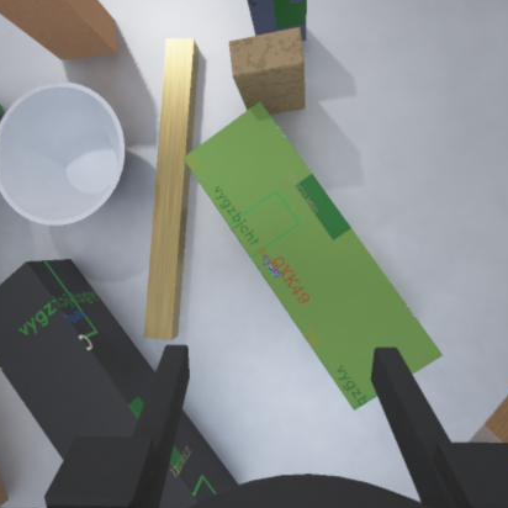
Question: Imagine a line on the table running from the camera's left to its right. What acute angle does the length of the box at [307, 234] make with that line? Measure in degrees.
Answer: 55 degrees.

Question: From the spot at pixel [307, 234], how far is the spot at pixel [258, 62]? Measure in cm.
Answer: 9.3 cm.

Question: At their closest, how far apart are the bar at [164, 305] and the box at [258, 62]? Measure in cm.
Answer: 3.6 cm.

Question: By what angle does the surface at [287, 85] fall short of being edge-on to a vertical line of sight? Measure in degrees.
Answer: 0 degrees.

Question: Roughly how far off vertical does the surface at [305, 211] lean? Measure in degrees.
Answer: 90 degrees.

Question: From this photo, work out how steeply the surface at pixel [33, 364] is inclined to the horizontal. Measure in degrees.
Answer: 0 degrees.

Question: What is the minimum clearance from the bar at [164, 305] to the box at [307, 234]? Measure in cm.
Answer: 0.9 cm.

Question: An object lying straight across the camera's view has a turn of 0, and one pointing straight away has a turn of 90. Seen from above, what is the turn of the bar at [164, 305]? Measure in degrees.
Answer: 86 degrees.

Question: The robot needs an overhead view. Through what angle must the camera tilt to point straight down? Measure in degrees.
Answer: 8 degrees.

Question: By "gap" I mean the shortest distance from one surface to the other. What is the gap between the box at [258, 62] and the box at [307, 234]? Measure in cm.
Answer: 0.6 cm.

